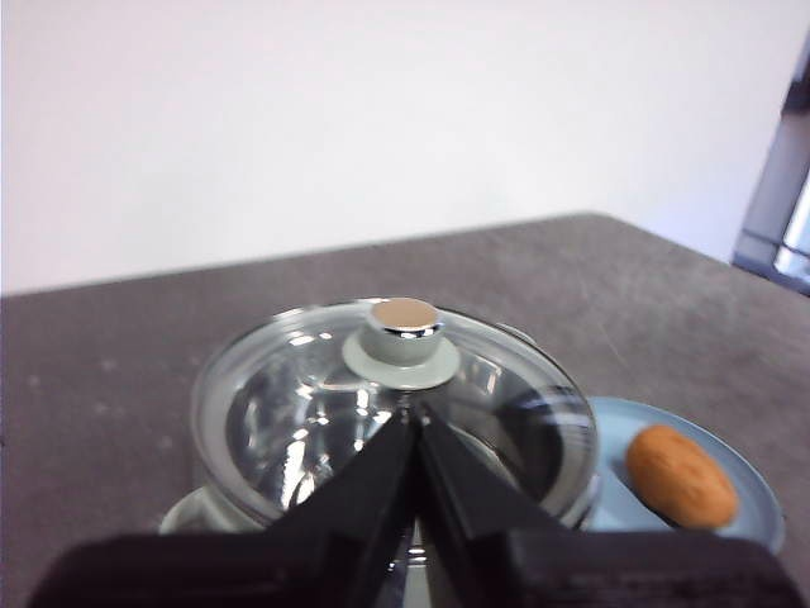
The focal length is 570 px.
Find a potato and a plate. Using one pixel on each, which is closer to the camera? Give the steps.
Potato: at (681, 476), depth ≈ 44.3 cm
Plate: at (746, 476), depth ≈ 49.6 cm
Compare the depths: 44.3 < 49.6
Closer to the camera: potato
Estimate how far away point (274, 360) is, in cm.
38.1
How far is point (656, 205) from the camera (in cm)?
136.2
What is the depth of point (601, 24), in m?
1.022
